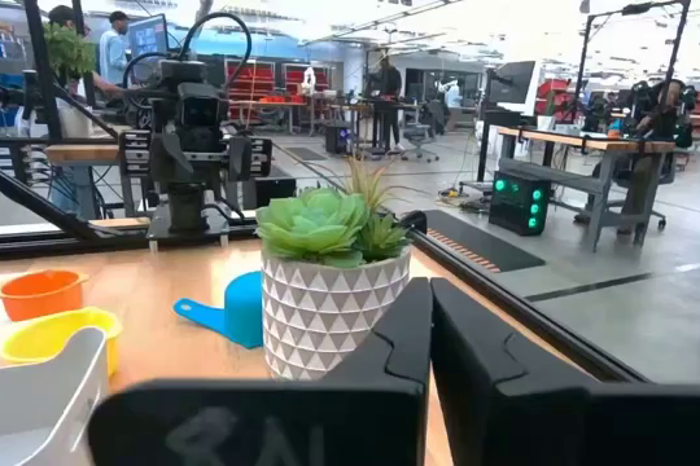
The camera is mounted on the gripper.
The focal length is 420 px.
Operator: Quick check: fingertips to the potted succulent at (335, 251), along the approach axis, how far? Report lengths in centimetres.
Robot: 19.4 cm.
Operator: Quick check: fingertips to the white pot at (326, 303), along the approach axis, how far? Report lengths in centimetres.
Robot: 18.0 cm.
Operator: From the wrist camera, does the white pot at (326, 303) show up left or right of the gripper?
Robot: Left.
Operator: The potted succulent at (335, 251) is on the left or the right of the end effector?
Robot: Left.
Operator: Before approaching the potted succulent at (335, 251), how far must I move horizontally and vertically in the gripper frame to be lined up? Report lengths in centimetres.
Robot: Left: 4.9 cm, down: 7.0 cm.
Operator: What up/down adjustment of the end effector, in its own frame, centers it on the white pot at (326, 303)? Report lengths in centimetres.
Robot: Down: 10.6 cm.
